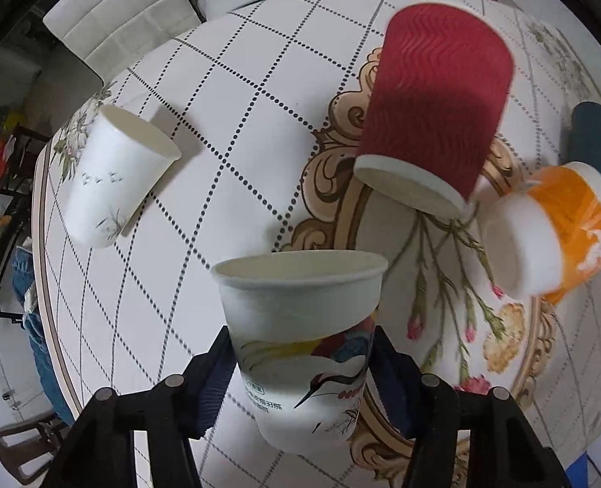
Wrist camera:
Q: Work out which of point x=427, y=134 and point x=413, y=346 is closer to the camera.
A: Point x=427, y=134.
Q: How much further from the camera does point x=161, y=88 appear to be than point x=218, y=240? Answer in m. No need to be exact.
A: 0.04 m.
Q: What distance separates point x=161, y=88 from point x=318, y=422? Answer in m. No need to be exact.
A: 0.33 m.
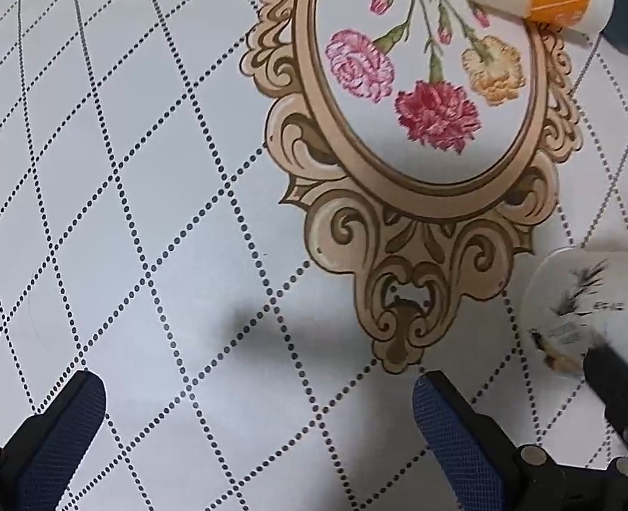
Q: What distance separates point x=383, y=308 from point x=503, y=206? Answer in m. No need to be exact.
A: 0.09 m.
